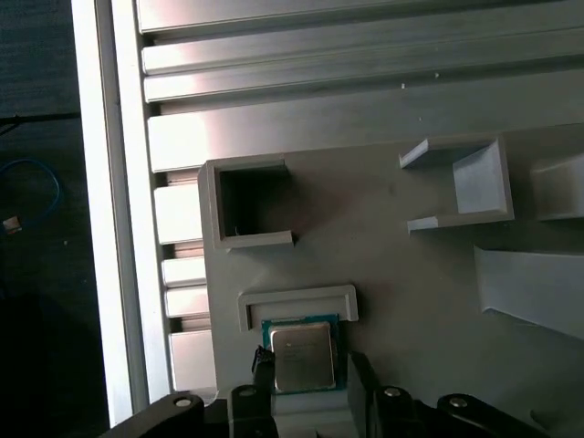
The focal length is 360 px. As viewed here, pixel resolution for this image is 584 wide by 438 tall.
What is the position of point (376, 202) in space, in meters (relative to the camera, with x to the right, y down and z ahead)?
(0.044, -0.011, 0.189)

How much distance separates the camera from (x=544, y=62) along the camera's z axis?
19.9 cm

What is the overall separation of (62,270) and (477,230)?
3.800 ft

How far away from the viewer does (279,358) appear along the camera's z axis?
17.2 centimetres

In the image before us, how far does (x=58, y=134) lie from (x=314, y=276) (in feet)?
3.830

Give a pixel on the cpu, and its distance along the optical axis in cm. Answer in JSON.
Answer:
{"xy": [303, 354], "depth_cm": 17.2}

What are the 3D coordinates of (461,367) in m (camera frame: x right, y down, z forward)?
(0.087, 0.075, 0.185)

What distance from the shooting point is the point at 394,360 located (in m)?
0.186

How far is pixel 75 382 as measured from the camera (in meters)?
1.028

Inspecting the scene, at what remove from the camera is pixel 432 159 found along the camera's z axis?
0.172 meters

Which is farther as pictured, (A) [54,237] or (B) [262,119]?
(A) [54,237]

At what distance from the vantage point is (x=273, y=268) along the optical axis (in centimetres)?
18.8

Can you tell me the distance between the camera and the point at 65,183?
105.9cm

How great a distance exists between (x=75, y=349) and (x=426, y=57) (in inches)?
46.52

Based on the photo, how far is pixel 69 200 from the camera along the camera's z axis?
1056 millimetres

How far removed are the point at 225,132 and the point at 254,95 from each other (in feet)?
0.086

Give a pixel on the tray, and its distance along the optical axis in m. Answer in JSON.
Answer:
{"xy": [411, 275], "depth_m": 0.187}

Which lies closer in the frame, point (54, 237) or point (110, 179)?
point (110, 179)
